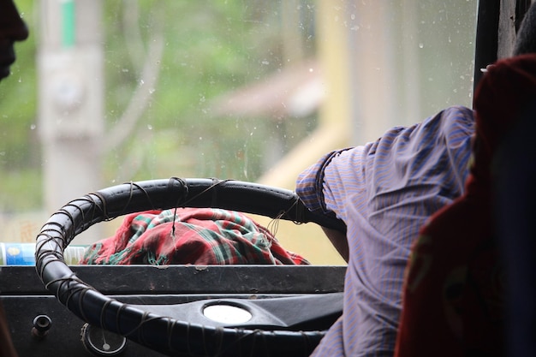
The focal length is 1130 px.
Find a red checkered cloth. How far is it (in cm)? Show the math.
Pixel: (189, 240)
Edges: (90, 246), (307, 261)
Span in the image = sqrt((307 - 90)^2 + (261 - 246)^2) = 218 px
True span: about 40.0 cm
Depth = focal length * true span / span in the image = 1130 * 40.0 / 218 = 207.3 cm
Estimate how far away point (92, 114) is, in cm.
253.8
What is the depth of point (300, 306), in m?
1.744
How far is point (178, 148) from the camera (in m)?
2.527
